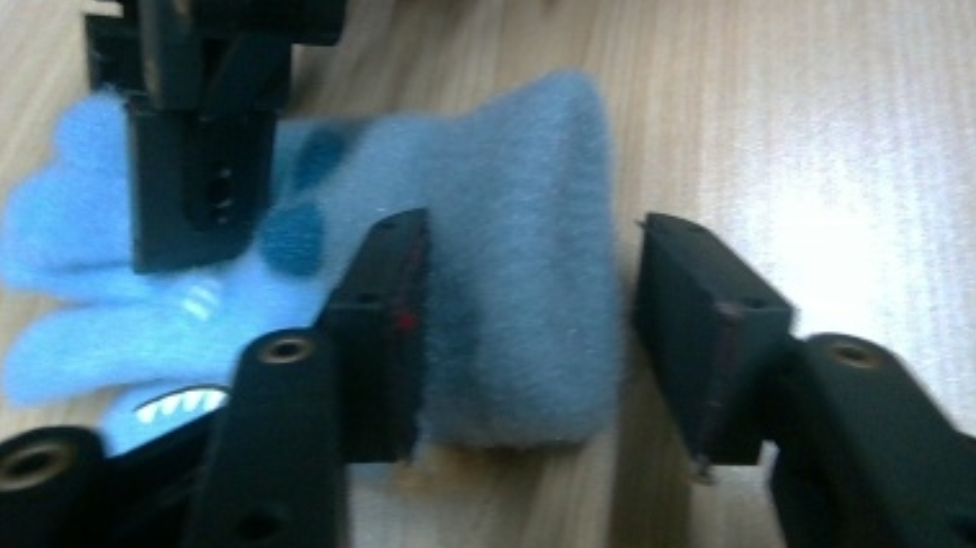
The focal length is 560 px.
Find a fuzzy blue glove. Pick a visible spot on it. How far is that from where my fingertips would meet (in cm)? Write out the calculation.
Where the fingertips would meet: pixel (531, 276), depth ≈ 11.4 cm
Fuzzy blue glove: pixel (500, 168), depth ≈ 9.2 cm
Forward = object depth - fingertip depth = 9.2 - 11.4 = -2.2 cm
Right of the fingertips ≈ -0.7 cm
Down from the fingertips ≈ -1.9 cm
Total distance = √(forward² + right² + down²) = √((-2.2)² + (-0.7)² + (-1.9)²) = 3.0 cm
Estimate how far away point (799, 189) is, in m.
0.114
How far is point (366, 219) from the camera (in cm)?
10.1
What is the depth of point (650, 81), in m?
0.131
